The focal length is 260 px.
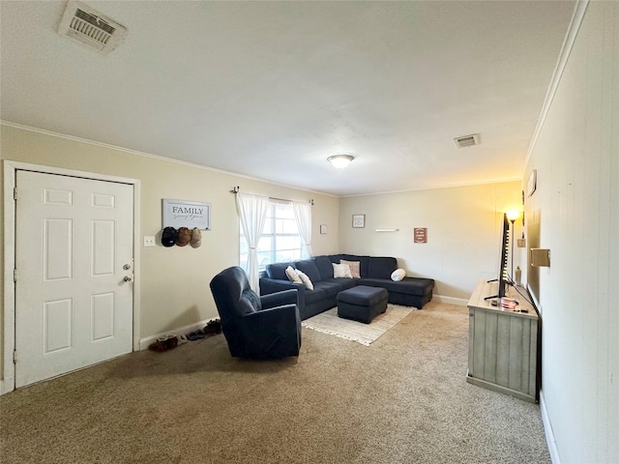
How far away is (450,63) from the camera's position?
1.48 metres

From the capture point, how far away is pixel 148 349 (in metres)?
3.17

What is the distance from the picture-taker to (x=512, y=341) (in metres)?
2.28

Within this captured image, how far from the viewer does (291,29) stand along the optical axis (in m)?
1.24

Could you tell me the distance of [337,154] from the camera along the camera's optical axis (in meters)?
3.15

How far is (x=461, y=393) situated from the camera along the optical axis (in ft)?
7.53

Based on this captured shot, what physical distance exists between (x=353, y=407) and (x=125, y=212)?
3.16 m

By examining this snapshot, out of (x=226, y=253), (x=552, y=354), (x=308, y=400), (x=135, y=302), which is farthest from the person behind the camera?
(x=226, y=253)

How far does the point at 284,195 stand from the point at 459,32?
4.15 meters

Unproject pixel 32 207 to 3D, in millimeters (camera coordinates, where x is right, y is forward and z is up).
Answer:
(-2614, 2443, 233)

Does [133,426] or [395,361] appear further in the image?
[395,361]

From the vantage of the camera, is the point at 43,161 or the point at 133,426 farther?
the point at 43,161

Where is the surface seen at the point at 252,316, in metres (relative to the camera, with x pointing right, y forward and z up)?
(-0.61, 2.77, -0.90)

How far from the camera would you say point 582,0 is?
105 centimetres

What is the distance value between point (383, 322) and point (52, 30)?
4.40m

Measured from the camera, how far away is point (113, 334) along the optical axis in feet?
9.67

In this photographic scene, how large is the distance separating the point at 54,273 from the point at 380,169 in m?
4.07

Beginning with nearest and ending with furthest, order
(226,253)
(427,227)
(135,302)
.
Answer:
(135,302) < (226,253) < (427,227)

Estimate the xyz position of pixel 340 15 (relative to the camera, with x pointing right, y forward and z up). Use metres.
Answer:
(0.14, 1.16, 0.97)

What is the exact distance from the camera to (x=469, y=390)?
7.72 ft

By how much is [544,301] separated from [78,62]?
3.58m

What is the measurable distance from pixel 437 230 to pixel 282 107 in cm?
447

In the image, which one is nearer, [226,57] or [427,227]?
[226,57]
